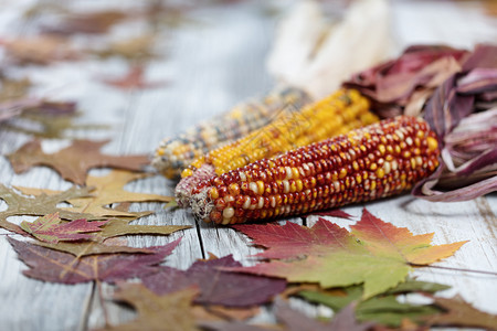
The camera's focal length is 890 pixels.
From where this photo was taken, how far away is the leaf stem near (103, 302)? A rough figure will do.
~18 inches

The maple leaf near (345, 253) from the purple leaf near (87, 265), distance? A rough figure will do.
~6 inches

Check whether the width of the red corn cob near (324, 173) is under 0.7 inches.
no

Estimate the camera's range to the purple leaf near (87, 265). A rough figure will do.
~19 inches

